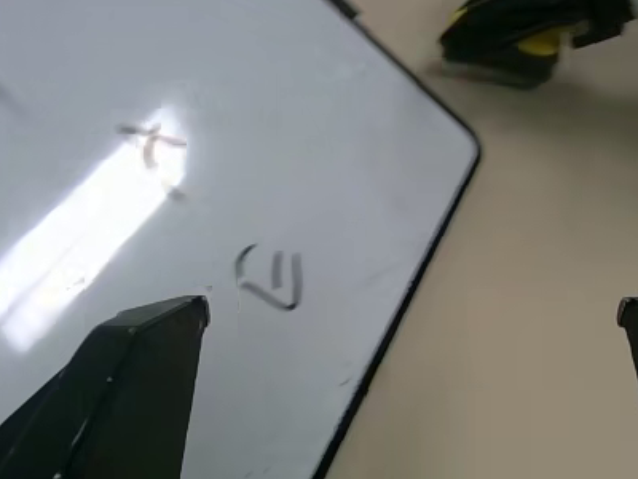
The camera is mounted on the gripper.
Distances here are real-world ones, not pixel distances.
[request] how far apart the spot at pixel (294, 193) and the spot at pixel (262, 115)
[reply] About 3.6 cm.
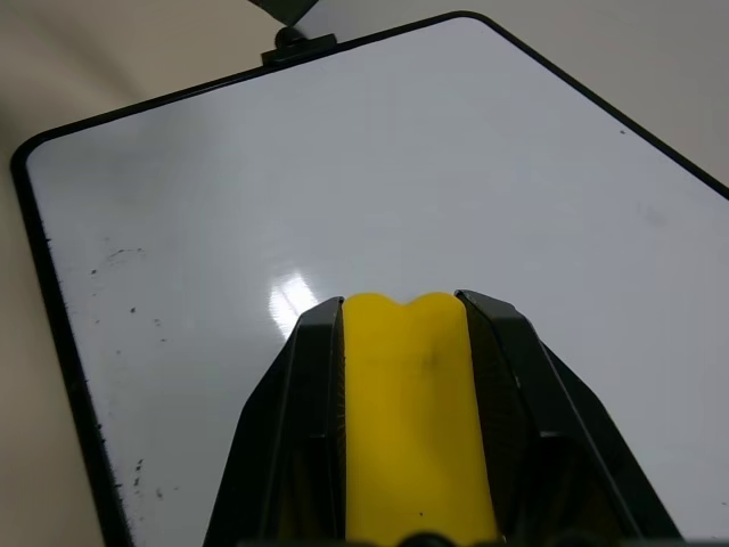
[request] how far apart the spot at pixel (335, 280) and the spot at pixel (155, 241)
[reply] About 5.2 cm.
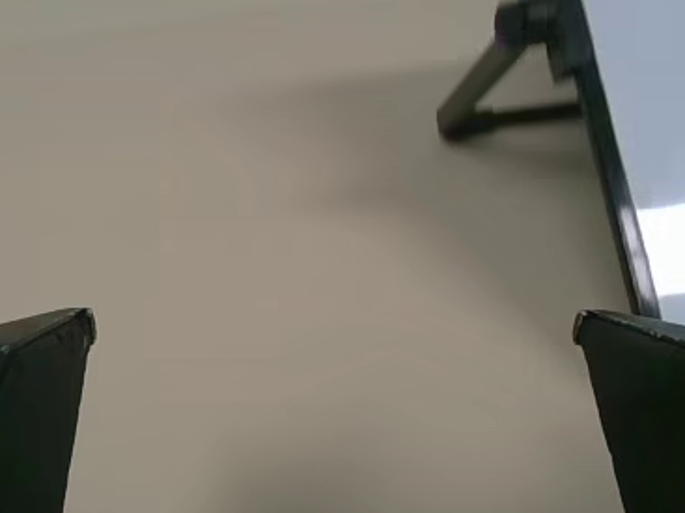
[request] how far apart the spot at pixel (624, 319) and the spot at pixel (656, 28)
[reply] About 13.5 cm.
